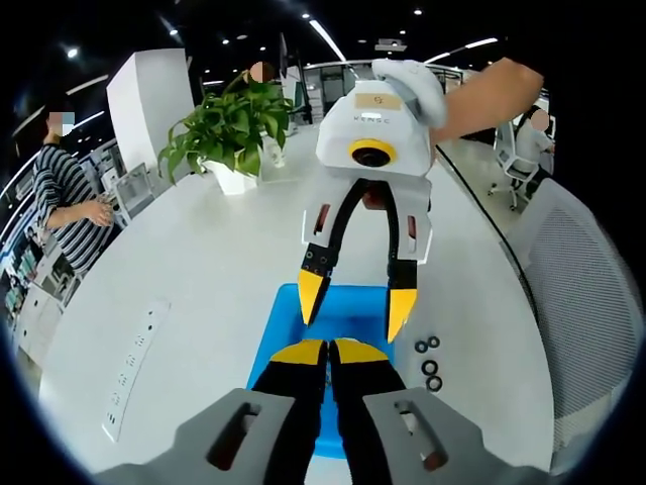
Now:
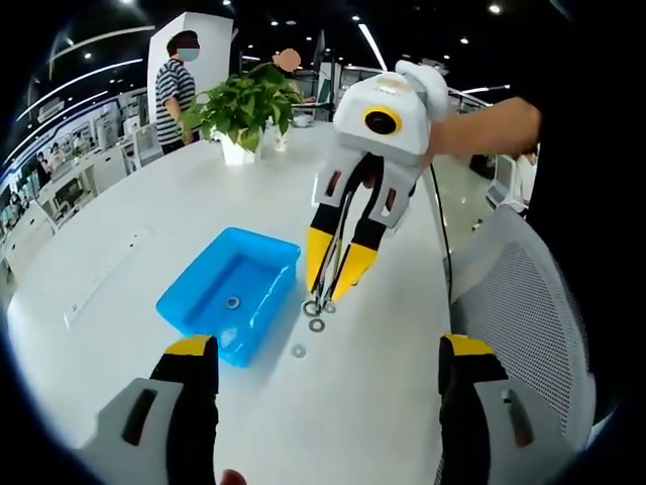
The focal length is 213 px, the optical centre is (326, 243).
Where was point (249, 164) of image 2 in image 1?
[252, 189]
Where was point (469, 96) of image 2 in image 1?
[435, 65]
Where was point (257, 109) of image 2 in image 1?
[251, 124]
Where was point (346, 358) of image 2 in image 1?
[467, 385]
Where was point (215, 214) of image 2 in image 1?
[241, 262]
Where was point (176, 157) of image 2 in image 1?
[166, 200]
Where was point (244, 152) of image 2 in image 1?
[244, 177]
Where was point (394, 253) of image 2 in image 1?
[459, 254]
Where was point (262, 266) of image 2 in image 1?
[337, 317]
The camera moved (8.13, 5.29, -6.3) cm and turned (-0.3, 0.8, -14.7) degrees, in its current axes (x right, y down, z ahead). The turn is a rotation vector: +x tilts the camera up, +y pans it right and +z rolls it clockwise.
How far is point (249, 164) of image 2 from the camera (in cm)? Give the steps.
In image 1: (252, 189)
Lens distortion: too large to triangulate
Depth ≈ 65.4 cm
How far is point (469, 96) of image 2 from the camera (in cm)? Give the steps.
In image 1: (435, 65)
Lens distortion: too large to triangulate
Depth ≈ 358.1 cm
